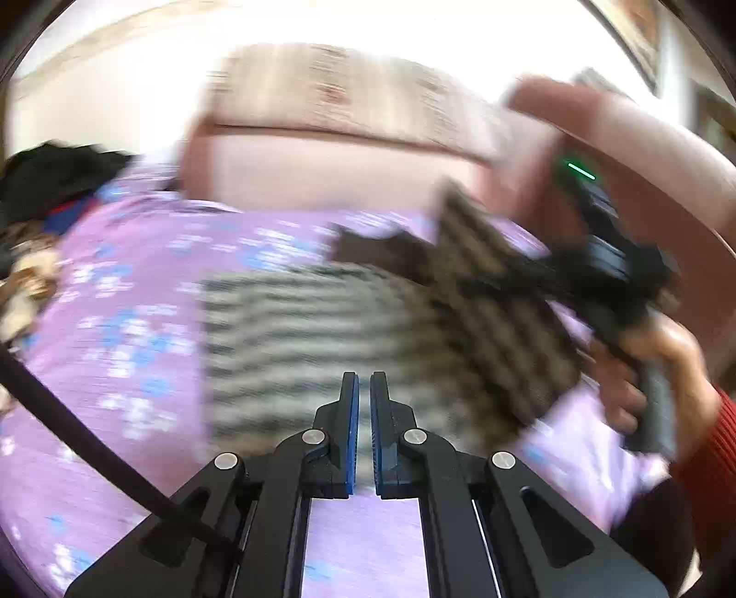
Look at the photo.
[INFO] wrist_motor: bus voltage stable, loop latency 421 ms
Q1. Guess how far the spot at <608, 306> is from the lens. (Unit: cm) Just the number.
A1. 14.8

Q2. Check whether the spot at <191, 268> lies at a greater depth than the garment at pixel <299, 340>. True or false?
A2. True

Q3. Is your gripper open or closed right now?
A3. My gripper is nearly closed, with just a small gap between its fingers.

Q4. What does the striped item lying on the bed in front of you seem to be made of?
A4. Fabric

Q5. Looking at this photo, what's the depth of the spot at <251, 251> (cm)? Just the number.
A5. 40.2

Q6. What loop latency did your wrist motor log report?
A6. The log reported a loop latency of 421 ms.

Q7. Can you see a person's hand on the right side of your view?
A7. Yes, on the right.

